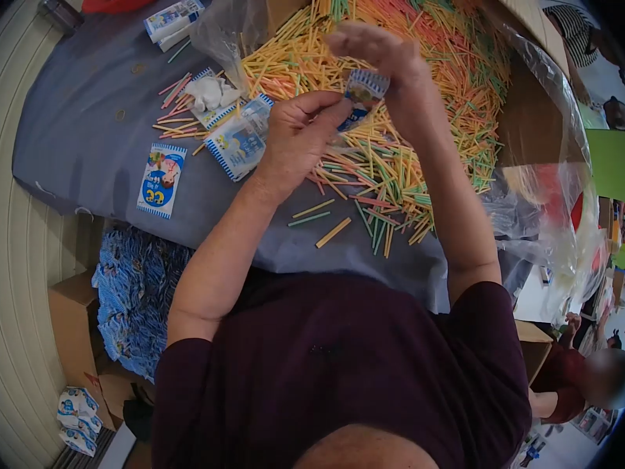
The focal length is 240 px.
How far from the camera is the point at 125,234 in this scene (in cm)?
45.8

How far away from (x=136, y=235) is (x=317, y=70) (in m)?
0.527

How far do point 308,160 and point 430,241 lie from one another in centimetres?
26.7

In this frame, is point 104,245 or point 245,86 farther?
point 104,245

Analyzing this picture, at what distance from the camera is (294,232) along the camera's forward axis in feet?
1.108

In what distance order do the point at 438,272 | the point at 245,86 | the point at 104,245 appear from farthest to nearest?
the point at 104,245 > the point at 438,272 > the point at 245,86

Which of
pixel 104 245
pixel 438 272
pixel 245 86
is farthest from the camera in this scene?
pixel 104 245

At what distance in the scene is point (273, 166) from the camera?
0.217m

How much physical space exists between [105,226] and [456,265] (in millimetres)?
838

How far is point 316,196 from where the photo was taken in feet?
1.106

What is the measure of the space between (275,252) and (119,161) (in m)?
0.294

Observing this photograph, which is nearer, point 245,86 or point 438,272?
point 245,86

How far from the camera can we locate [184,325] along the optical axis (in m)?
0.246

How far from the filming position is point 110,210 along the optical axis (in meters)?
0.286

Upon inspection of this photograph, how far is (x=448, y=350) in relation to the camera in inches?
7.19

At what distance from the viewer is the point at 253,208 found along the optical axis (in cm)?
23.8

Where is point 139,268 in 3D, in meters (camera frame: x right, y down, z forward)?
(-0.419, 0.083, 0.470)

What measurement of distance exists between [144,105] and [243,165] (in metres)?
0.216

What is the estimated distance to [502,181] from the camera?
379 millimetres

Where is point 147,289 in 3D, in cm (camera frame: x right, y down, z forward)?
(-40.0, 13.5, 47.7)

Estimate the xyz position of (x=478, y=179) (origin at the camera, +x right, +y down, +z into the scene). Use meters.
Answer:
(0.318, -0.105, 0.373)

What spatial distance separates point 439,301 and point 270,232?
0.323m
